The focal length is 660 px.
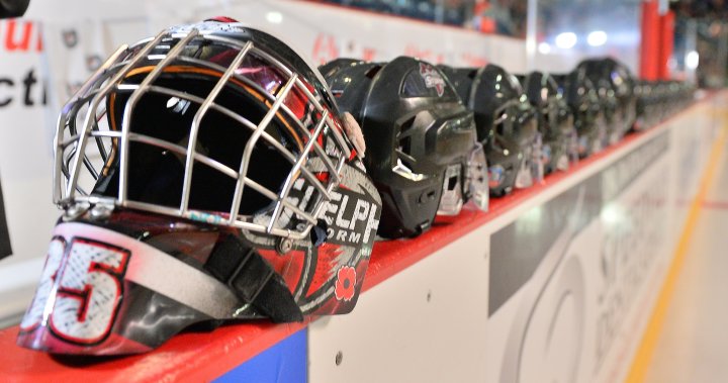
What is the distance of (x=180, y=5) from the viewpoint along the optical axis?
275 cm

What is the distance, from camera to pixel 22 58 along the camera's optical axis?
2209 millimetres

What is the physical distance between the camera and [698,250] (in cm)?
461

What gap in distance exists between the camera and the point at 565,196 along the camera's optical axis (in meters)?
1.67

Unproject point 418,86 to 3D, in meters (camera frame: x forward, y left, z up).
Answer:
(0.96, -0.08, 0.15)

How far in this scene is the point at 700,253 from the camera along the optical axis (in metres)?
4.53

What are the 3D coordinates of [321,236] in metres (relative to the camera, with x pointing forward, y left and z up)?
(0.70, 0.05, -0.05)

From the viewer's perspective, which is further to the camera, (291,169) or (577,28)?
(577,28)

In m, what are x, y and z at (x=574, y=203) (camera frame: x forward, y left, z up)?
(1.75, -0.56, -0.03)

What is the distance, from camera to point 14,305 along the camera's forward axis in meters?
1.97

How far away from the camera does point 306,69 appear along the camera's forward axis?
0.69m

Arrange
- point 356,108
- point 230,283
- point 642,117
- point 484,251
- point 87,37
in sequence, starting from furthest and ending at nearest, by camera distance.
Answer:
point 642,117 → point 87,37 → point 484,251 → point 356,108 → point 230,283

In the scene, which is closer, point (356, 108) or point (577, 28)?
point (356, 108)

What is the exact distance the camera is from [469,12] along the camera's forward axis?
19.8 ft

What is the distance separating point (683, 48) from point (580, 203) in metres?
15.7

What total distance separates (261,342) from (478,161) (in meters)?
0.66

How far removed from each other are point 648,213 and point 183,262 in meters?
2.96

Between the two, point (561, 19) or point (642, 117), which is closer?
point (642, 117)

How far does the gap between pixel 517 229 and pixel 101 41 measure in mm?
1847

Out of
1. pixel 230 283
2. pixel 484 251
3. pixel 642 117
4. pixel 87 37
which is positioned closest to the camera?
pixel 230 283

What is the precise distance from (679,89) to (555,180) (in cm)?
401

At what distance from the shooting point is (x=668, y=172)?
12.9ft

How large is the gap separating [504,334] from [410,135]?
0.53 m
